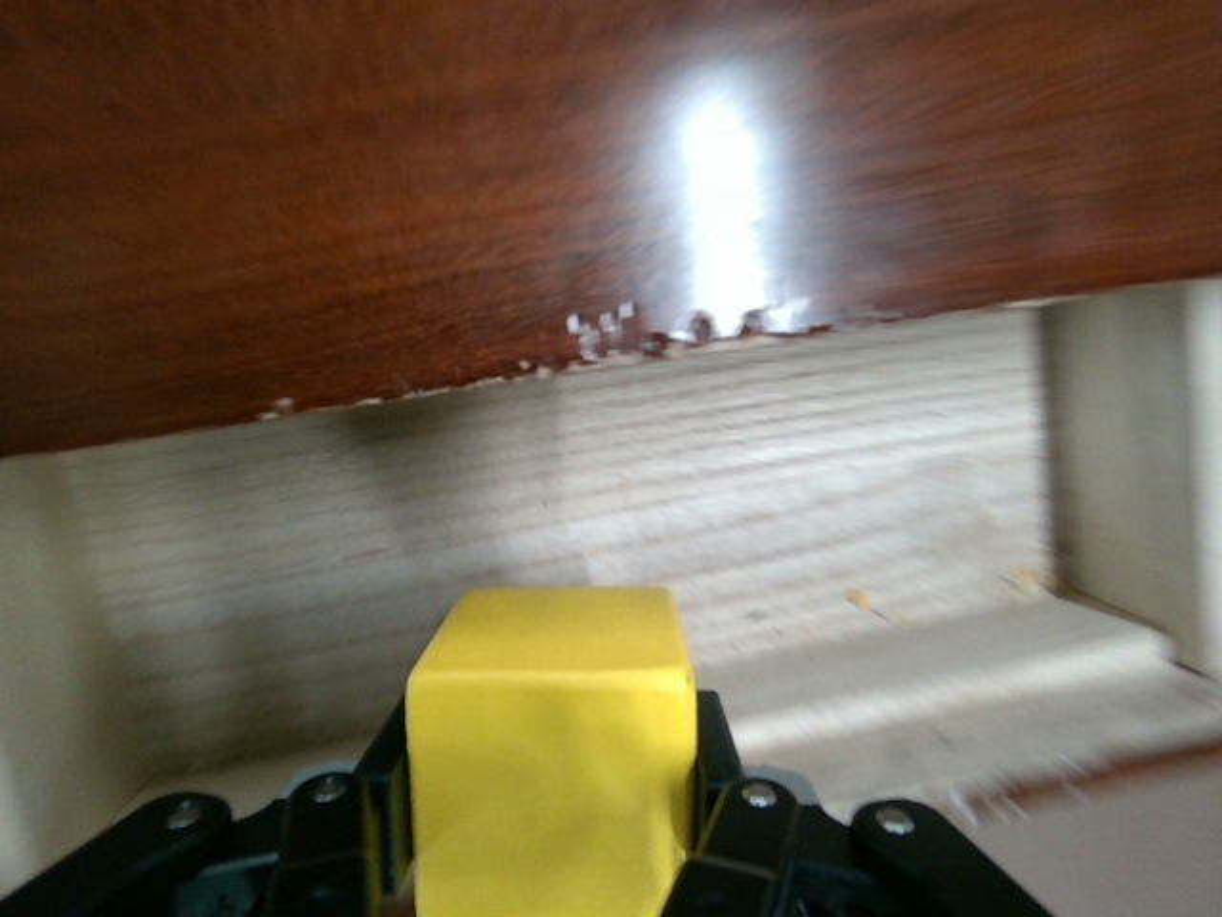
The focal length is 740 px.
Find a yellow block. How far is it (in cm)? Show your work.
Position in the image: (548, 696)
Opposite edges: (409, 752), (694, 752)
Size in pixels = 694 - 409 = 285 px
Real size: about 5.0 cm
Depth = focal length * real size / size in pixels = 740 * 5.0 / 285 = 13.0 cm
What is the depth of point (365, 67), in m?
0.130
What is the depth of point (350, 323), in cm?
13.4
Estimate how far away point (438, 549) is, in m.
0.229
